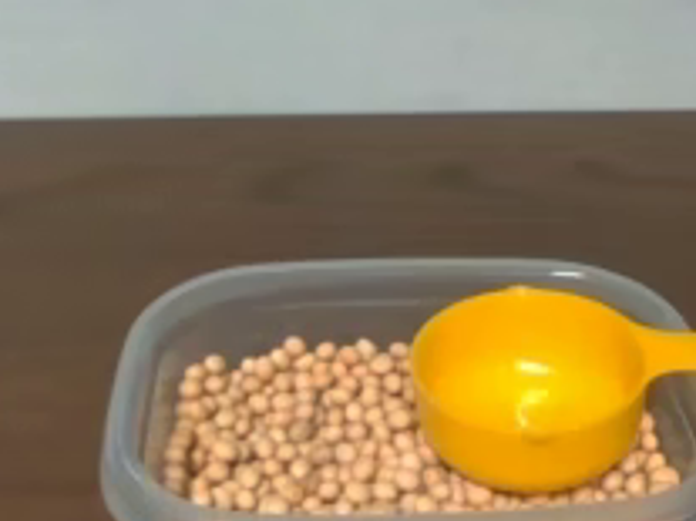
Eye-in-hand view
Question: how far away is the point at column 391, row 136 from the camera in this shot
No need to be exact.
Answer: 24 inches

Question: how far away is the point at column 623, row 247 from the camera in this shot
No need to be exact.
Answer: 20 inches

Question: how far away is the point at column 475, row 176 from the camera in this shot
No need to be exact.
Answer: 22 inches

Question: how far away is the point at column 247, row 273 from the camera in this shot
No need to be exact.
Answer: 13 inches

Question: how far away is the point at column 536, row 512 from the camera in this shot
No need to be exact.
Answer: 10 inches

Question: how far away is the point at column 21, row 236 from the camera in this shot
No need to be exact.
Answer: 20 inches

